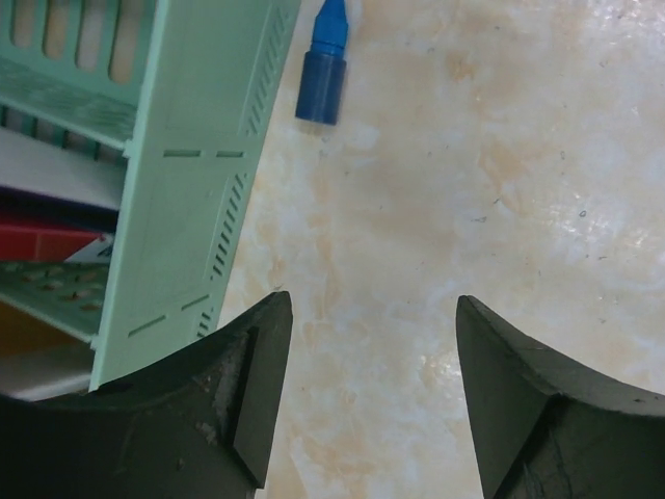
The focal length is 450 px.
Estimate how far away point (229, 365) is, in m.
0.09
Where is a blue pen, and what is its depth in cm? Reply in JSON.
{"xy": [324, 68], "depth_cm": 20.7}
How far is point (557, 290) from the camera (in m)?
0.22
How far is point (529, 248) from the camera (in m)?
0.22
